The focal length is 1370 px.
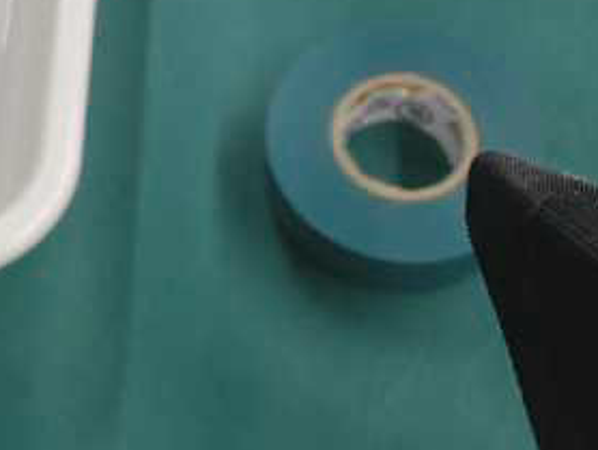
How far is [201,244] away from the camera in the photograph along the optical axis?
0.352 m

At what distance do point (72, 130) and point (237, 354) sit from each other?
2.74 inches

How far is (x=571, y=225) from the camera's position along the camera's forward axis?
0.133 m

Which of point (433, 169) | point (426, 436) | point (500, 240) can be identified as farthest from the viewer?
point (433, 169)

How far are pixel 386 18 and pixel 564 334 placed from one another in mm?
259

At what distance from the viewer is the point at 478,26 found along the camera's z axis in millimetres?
389

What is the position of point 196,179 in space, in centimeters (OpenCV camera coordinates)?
(-2.7, -1.2, 36.0)

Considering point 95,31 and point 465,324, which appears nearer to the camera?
point 465,324

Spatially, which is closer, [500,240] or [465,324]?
[500,240]

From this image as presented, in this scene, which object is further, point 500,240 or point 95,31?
point 95,31

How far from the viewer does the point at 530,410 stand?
0.148m

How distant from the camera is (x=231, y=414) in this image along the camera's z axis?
0.333 metres

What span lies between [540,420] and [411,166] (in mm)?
223

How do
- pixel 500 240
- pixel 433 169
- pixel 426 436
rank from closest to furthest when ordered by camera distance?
pixel 500 240 < pixel 426 436 < pixel 433 169

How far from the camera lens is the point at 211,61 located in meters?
0.376

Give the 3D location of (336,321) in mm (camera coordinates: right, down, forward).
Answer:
(9, 24, 346)

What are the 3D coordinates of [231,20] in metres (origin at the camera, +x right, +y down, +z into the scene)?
(-0.019, -0.058, 0.383)

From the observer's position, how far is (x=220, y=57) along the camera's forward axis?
37.7 cm

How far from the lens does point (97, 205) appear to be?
354 millimetres

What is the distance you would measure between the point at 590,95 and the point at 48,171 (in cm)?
15.6

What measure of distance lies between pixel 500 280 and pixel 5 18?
0.252 meters

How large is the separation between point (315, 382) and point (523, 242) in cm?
19.7

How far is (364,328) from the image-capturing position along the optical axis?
1.134 feet
